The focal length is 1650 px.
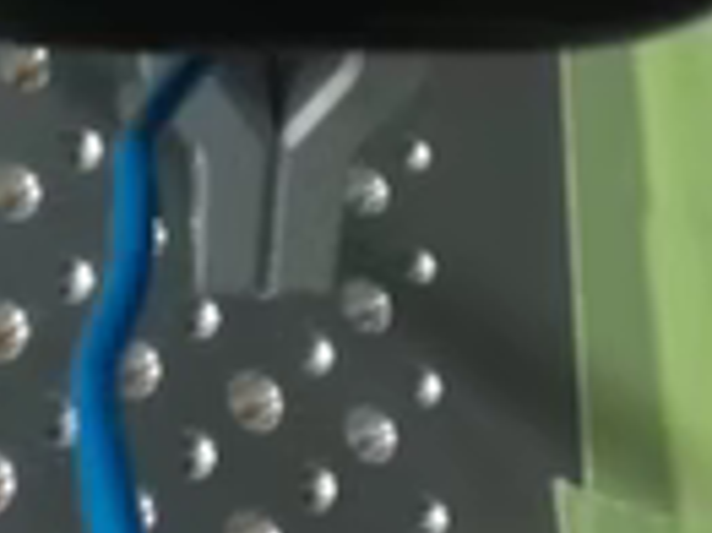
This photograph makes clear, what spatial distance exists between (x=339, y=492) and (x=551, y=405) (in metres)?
0.048

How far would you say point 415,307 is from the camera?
25.4cm

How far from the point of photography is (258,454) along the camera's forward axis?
0.225m

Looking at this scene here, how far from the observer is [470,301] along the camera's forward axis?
262 mm

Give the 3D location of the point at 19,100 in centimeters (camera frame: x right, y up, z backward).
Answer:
(-4.6, 2.2, -22.0)

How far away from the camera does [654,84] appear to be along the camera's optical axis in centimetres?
31.4

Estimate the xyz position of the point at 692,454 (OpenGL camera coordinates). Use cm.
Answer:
(5.4, -3.0, -28.2)

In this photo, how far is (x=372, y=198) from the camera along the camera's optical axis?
0.260 metres

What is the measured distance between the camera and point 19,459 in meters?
0.201

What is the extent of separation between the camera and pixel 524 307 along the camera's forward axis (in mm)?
270

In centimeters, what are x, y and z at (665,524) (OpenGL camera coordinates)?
(4.8, -4.0, -27.1)

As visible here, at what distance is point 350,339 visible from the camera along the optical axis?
0.243 metres

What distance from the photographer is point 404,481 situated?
0.239 meters
